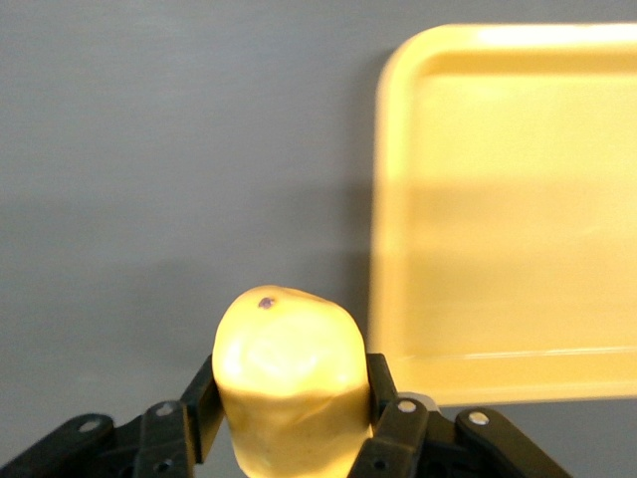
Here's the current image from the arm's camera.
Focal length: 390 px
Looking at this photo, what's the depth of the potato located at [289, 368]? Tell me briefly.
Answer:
Roughly 0.126 m.
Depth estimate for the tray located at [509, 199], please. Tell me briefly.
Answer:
It's 0.273 m away.
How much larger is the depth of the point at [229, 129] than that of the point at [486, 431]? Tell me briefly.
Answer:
About 0.152 m.
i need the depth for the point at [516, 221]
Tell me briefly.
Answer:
I'd estimate 0.279 m.
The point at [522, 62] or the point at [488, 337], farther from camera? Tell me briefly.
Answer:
The point at [488, 337], it's more distant.
